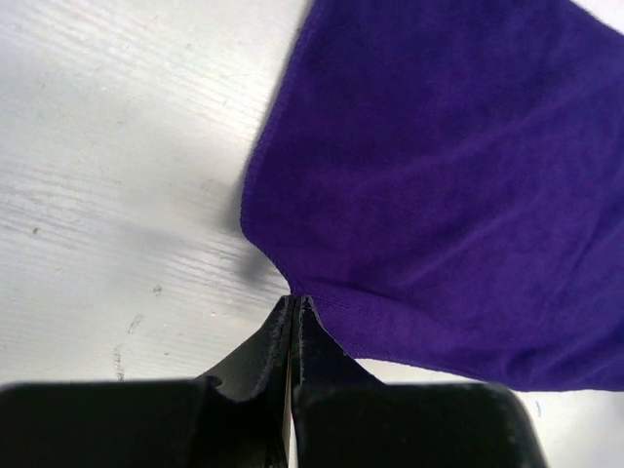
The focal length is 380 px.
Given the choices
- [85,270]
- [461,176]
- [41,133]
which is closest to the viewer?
[41,133]

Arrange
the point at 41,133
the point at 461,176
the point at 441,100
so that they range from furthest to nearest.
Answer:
the point at 461,176 > the point at 441,100 > the point at 41,133

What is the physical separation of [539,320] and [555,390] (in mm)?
97

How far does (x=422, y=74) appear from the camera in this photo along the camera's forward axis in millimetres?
227

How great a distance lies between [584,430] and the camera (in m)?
0.439

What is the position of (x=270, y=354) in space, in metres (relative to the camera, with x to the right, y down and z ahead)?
(-0.011, 0.027, 0.088)

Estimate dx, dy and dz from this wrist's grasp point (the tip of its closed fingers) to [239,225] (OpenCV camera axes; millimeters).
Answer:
(-35, -31, 62)

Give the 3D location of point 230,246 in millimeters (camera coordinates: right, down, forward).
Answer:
(-49, 5, 211)

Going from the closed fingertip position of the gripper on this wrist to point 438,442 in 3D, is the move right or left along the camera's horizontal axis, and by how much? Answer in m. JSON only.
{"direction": "right", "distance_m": 0.018}

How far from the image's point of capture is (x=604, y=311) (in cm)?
37.2

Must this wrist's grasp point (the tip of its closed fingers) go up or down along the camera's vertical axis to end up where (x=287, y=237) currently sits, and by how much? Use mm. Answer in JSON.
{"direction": "up", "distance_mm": 24}

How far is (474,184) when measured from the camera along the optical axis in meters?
0.267

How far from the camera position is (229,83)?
7.37 inches

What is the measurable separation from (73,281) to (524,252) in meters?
0.313

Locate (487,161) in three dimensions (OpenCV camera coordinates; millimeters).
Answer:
(118, -53, 265)

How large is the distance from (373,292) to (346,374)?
189 mm

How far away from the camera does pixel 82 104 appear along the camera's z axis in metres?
0.167

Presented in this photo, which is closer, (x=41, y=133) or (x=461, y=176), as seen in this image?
(x=41, y=133)

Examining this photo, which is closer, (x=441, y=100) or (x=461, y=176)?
(x=441, y=100)

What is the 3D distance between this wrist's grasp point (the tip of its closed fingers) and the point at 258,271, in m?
0.079

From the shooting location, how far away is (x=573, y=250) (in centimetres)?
32.7

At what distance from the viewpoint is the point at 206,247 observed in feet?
0.677

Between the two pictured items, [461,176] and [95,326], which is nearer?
[95,326]

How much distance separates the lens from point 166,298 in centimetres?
20.6

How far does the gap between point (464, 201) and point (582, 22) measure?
14.8cm

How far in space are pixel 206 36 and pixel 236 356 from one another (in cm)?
15.5

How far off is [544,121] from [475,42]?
0.284 ft
